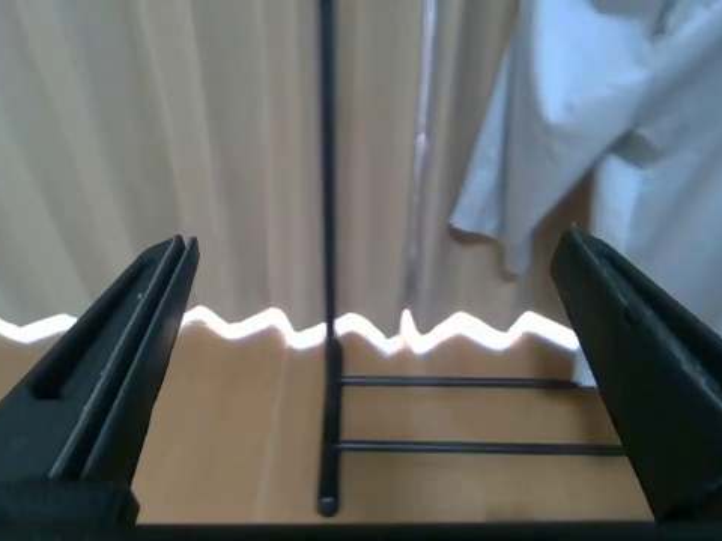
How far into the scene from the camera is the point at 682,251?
609 millimetres

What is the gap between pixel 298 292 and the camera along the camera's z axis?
3.538 ft

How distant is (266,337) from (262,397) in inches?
6.88

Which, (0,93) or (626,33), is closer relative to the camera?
(626,33)

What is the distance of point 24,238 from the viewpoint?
104.8 cm

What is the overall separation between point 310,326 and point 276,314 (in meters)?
0.097

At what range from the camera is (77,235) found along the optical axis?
1.040 m

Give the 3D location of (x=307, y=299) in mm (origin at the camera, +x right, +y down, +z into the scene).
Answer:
(-121, 65, 1092)

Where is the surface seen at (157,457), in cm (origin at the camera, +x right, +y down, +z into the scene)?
(-37.4, 34.3, 87.5)

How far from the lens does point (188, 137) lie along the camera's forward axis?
0.916 m

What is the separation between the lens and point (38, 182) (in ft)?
3.176

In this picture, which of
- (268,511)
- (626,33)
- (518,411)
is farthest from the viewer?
(518,411)

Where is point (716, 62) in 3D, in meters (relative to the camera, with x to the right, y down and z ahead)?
(0.366, -0.215, 0.519)

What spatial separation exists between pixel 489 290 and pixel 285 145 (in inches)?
21.94

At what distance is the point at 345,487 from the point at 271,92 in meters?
0.711

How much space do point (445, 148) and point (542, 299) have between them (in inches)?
17.21

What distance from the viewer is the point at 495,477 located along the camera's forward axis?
0.884 m

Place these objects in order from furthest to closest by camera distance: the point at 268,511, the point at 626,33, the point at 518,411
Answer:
the point at 518,411
the point at 268,511
the point at 626,33

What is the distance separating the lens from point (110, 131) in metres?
0.902

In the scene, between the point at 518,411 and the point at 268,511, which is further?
the point at 518,411

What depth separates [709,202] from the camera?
22.14 inches

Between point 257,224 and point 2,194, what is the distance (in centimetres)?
54.0
